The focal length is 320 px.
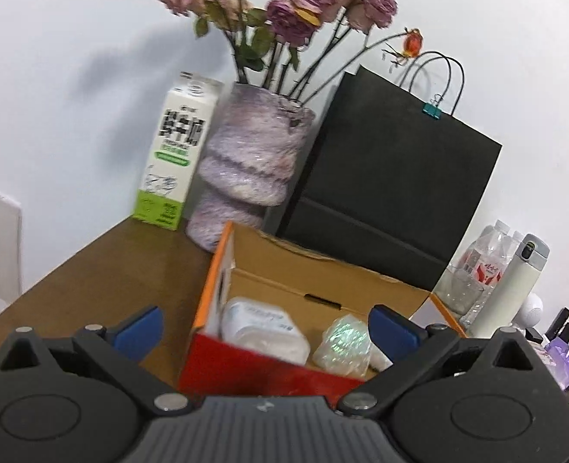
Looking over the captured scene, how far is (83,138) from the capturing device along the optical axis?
52.7cm

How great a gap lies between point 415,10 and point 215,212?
49.0 cm

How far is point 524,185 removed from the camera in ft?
1.74

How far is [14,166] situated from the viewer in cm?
54.5

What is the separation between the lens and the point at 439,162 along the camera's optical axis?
423 millimetres

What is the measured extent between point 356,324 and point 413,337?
8.93 inches

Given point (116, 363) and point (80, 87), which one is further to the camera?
point (80, 87)

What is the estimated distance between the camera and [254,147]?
40.5cm

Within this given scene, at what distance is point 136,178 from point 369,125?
0.42 m

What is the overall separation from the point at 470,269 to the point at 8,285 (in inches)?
44.93

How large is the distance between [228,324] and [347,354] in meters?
0.12

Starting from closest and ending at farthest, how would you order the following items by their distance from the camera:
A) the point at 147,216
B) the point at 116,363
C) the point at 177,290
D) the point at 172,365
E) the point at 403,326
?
the point at 116,363
the point at 403,326
the point at 172,365
the point at 177,290
the point at 147,216

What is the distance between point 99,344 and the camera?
0.08 m

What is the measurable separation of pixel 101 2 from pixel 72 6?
0.256 feet

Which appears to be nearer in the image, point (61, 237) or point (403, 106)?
point (403, 106)

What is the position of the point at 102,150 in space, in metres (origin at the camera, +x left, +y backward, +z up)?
(0.349, -0.535, 0.157)

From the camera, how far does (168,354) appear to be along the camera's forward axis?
0.26 metres

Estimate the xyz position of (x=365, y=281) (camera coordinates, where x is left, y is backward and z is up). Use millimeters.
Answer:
(-117, -451, -71)

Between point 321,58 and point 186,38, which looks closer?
point 321,58

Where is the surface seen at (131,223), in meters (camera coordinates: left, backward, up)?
(0.230, -0.449, 0.012)

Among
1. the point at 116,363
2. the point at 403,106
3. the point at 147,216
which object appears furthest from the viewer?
the point at 147,216

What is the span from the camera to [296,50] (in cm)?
34.4

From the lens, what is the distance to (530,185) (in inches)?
20.80
